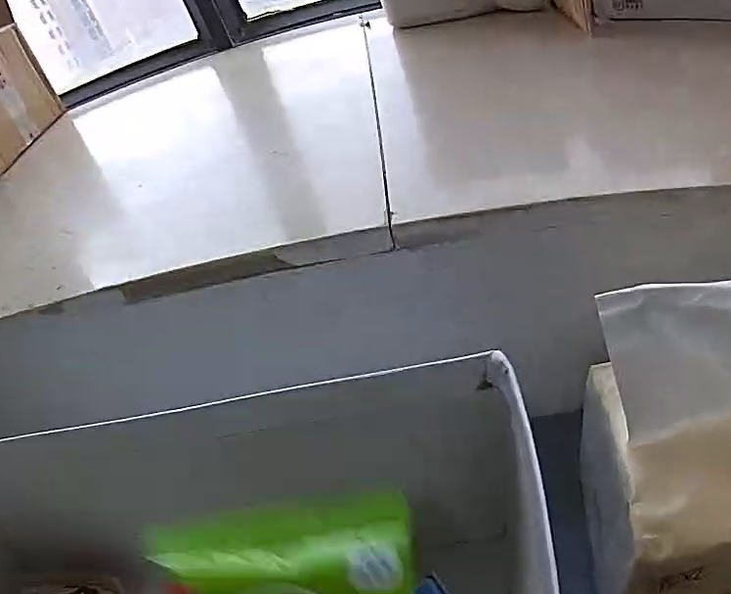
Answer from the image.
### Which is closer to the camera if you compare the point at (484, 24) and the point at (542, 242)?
The point at (542, 242) is nearer.

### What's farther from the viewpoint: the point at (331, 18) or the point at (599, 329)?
The point at (331, 18) is more distant.

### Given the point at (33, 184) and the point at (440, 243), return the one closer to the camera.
The point at (440, 243) is closer to the camera.

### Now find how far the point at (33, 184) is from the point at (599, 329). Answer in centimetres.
Around 49.1 centimeters.

